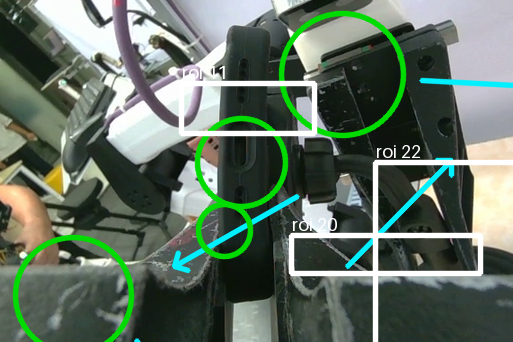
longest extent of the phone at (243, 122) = 75mm
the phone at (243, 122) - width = 13mm
